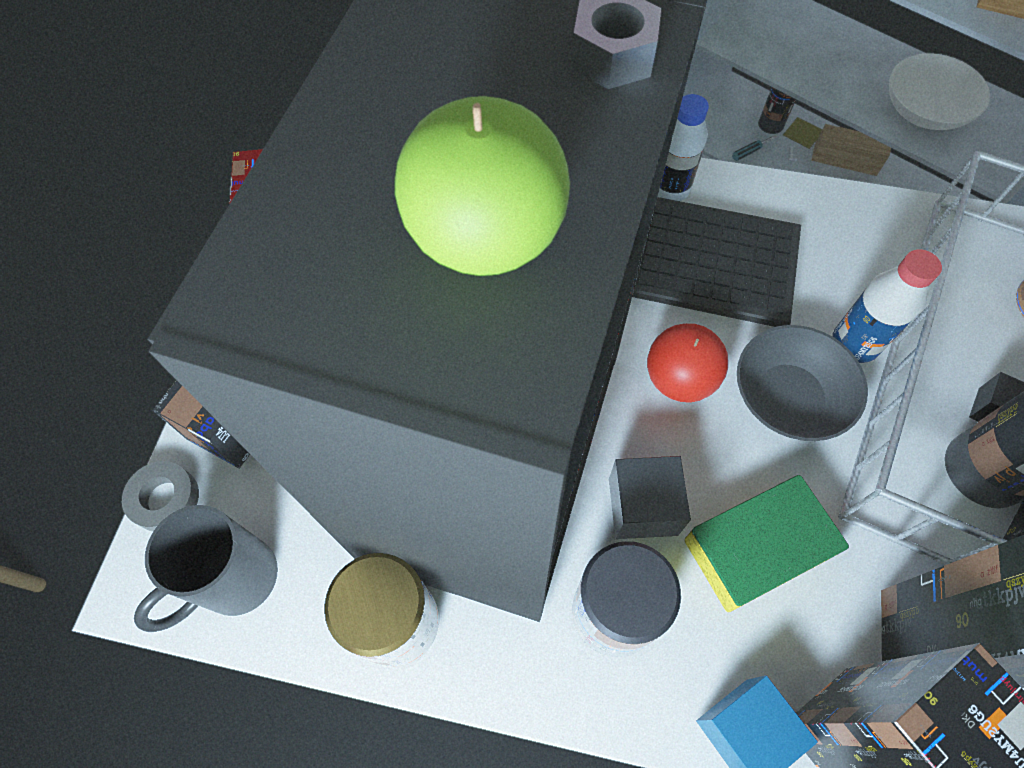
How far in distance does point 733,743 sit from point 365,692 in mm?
294

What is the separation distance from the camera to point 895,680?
1.576 feet

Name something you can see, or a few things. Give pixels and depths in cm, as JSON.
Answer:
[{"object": "bottle", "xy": [685, 148], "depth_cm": 74.5}]

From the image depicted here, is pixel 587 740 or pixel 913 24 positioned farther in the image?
pixel 913 24

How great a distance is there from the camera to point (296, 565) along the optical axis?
65.0 cm

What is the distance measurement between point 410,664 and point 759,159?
4.681ft

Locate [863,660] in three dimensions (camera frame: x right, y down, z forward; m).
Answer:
(0.296, 0.233, 0.610)

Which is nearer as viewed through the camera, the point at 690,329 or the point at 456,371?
the point at 456,371

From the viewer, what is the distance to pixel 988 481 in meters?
0.634

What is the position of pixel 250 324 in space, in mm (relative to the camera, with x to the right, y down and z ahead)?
(-106, -24, 293)

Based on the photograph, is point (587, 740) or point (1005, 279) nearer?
point (587, 740)

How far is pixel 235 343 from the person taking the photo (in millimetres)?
289

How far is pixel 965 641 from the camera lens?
49.4 cm

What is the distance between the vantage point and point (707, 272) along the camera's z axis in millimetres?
759

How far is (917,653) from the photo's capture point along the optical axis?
554 millimetres

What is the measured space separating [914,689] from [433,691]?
358mm

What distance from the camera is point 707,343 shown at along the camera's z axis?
2.179ft

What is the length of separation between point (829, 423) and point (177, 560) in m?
0.595
